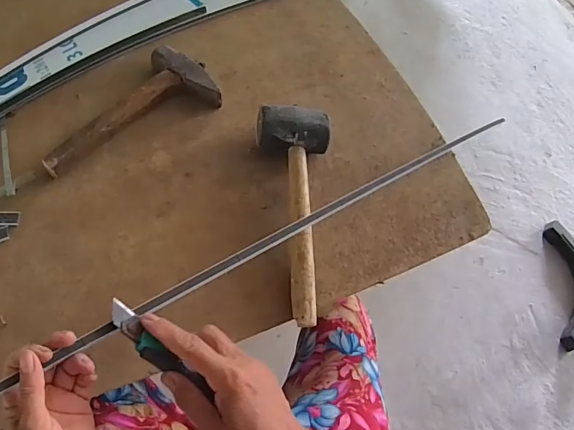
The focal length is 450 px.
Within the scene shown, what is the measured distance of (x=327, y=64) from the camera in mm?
636

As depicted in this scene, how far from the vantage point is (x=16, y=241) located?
476mm

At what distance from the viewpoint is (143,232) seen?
1.645 ft

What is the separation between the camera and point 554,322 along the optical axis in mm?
1089

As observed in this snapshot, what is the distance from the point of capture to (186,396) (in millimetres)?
307

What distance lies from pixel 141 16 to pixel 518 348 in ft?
3.676

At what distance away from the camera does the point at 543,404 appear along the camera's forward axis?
97.7 cm

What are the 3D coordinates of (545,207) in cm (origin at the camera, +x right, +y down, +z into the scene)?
(79.9, -5.5, 122.3)

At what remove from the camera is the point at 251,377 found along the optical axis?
31.5cm

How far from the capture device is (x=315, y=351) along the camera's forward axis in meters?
0.574

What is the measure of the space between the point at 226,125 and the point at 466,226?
0.339 meters

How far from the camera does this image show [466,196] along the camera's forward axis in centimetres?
58.9

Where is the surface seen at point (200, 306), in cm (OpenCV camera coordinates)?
(-9.4, 10.0, 48.1)

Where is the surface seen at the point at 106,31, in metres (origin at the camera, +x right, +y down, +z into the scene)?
(-0.246, -0.277, 0.583)

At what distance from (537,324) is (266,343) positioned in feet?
2.467
